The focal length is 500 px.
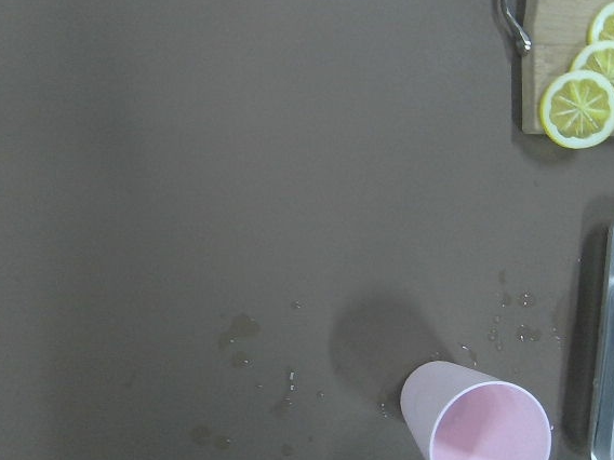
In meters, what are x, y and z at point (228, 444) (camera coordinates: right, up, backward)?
(-0.056, -0.152, -0.357)

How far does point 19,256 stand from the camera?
333 millimetres

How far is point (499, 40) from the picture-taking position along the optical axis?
383mm

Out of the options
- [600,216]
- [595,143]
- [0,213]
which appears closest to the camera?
[0,213]

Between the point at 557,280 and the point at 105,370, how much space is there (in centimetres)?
34.1

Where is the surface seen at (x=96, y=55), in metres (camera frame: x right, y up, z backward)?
(-0.143, 0.119, -0.339)

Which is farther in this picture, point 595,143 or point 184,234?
point 595,143

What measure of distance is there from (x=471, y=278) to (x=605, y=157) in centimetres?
14.6

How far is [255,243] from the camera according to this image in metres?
0.358

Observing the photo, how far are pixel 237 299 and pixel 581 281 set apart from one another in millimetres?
268

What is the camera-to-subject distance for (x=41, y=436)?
33.7cm

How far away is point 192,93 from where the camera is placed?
0.349 metres

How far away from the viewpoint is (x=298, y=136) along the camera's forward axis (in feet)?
1.187

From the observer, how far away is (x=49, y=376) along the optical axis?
0.337 meters

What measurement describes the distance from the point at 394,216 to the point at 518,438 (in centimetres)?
16.9

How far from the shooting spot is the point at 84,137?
0.338 meters

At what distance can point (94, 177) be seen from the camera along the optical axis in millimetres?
340

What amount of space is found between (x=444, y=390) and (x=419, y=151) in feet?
0.557

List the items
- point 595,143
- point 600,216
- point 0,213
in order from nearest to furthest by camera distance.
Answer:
point 0,213
point 595,143
point 600,216

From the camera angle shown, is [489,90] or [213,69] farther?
[489,90]

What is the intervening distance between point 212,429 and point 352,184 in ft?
0.661

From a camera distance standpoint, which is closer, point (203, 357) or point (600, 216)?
point (203, 357)

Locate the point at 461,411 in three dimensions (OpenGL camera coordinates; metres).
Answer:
(0.116, -0.137, -0.381)
